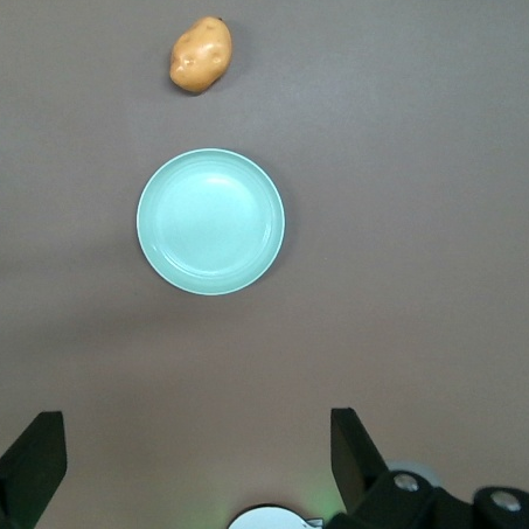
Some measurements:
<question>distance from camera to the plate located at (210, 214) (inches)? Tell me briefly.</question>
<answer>Looks like 24.2 inches.</answer>
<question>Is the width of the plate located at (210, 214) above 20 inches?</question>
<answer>no</answer>
